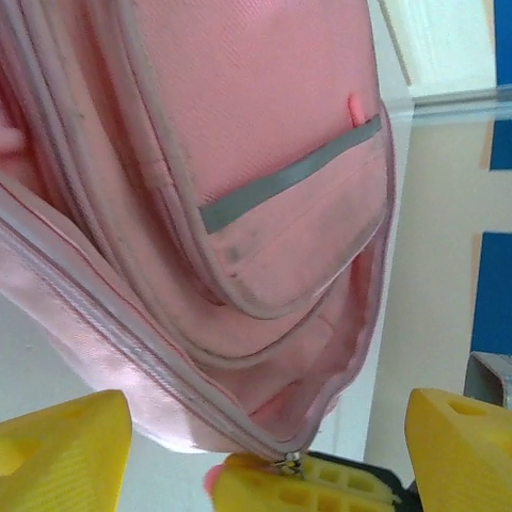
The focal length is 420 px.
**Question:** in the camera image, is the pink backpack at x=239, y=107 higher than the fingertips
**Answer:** yes

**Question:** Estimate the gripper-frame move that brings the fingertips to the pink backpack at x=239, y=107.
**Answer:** 0.012 m left / 0.050 m up / 0.107 m forward

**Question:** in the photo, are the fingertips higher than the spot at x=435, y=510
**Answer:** yes

